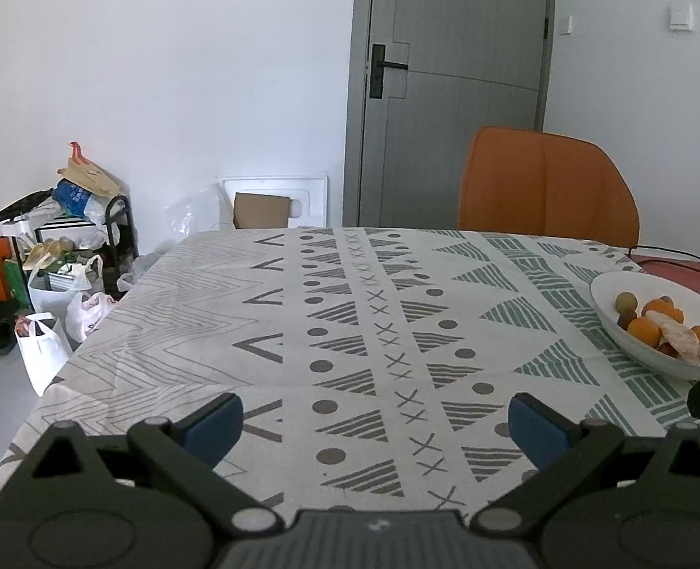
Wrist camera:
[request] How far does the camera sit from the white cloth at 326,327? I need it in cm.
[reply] 38.4
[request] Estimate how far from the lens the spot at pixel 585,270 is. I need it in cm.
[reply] 52.5
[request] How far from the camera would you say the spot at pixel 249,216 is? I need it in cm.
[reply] 177.4
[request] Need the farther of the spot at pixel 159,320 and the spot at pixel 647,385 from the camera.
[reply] spot at pixel 159,320
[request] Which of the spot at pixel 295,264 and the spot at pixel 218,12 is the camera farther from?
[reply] spot at pixel 218,12
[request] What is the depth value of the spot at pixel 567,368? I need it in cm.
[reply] 33.3
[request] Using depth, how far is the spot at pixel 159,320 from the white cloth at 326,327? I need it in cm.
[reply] 16.7
